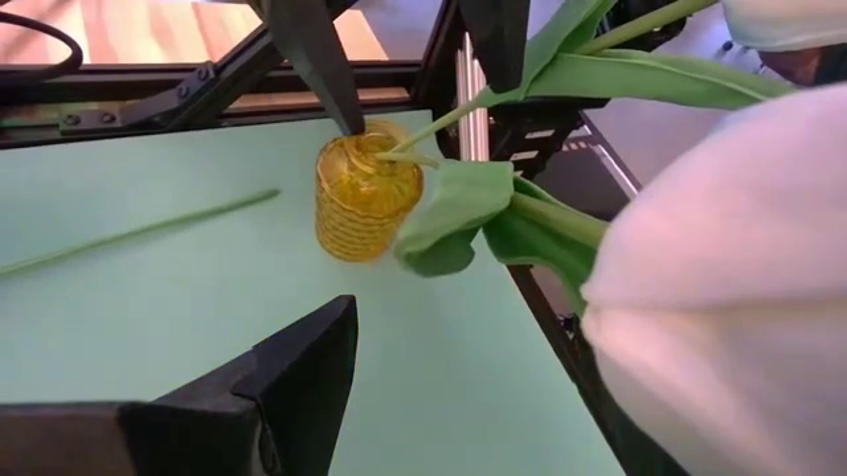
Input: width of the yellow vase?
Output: 7.0 cm
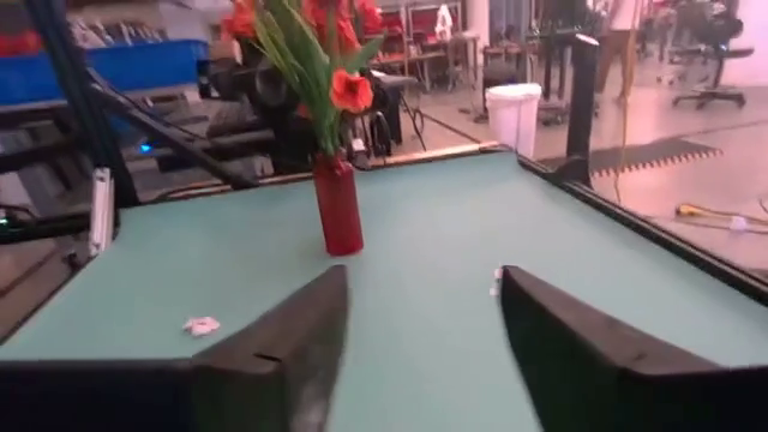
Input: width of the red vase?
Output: 4.9 cm
